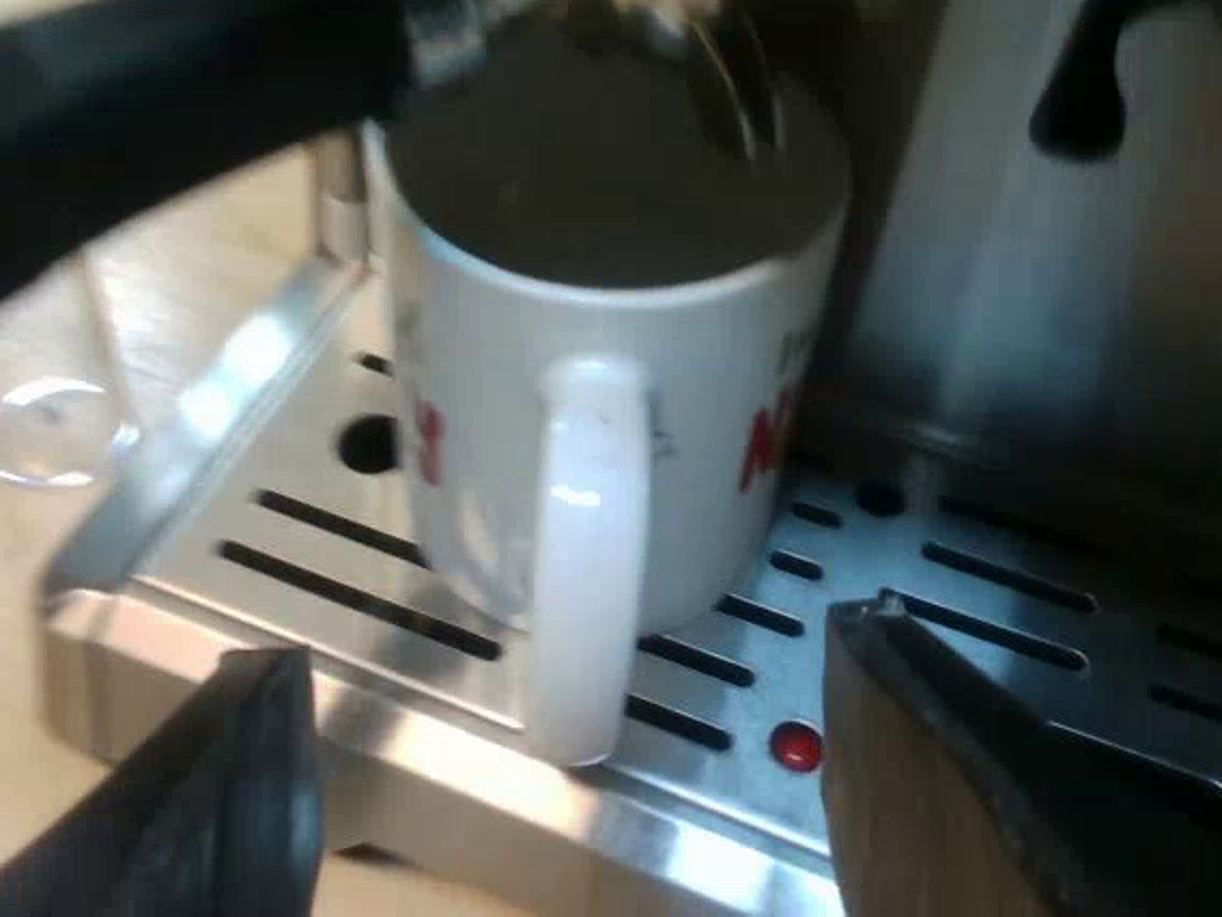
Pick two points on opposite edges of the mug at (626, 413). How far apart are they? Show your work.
True size ≈ 7.4 cm
Edges: (396, 367), (782, 445)
Size in the image = √((782 - 396)² + (445 - 367)²) = 394 px
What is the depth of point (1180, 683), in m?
0.266
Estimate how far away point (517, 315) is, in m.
0.201
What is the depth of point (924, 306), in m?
0.276
